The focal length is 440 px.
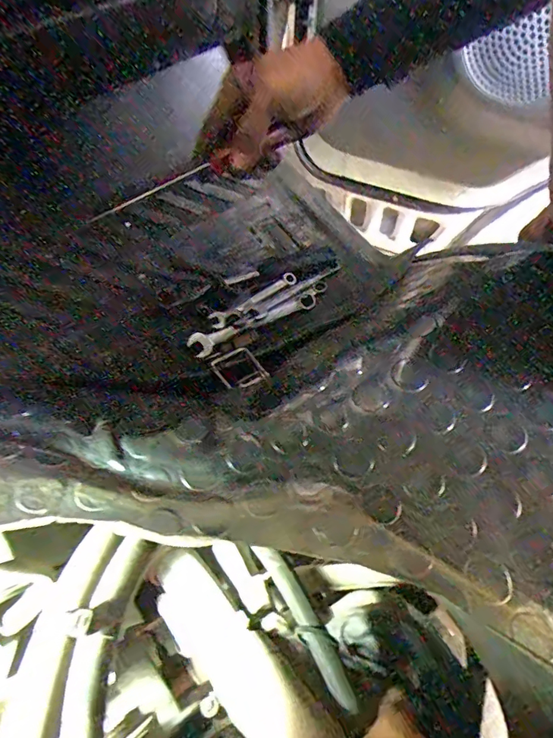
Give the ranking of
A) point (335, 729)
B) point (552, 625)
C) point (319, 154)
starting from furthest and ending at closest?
point (319, 154)
point (335, 729)
point (552, 625)

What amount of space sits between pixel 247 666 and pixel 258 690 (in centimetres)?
1.8

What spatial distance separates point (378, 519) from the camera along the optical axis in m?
0.229

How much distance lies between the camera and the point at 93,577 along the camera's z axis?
0.764 feet

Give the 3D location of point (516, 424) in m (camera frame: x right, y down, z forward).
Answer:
(0.136, 0.031, 0.248)

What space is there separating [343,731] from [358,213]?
0.811 metres

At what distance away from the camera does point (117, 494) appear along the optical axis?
23.3cm

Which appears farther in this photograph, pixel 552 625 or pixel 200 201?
pixel 200 201

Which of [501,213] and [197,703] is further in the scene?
[501,213]

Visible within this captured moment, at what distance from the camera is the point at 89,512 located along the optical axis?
224 millimetres

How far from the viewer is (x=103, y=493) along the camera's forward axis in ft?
0.763

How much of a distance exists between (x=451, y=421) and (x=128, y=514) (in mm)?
184

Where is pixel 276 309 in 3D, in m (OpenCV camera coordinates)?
(0.000, -0.074, 0.545)

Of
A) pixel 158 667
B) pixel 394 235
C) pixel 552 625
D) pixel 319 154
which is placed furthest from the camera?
pixel 394 235

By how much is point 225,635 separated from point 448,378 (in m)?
0.274

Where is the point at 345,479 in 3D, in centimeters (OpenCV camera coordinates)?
(3.7, 6.0, 23.9)

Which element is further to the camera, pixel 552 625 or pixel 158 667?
pixel 158 667

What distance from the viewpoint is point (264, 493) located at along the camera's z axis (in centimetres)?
23.6

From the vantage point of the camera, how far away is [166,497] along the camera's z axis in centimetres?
23.4

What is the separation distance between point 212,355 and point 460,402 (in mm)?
309

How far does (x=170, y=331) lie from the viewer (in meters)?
0.500

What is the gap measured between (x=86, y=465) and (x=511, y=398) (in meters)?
0.246

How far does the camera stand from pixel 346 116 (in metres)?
0.624
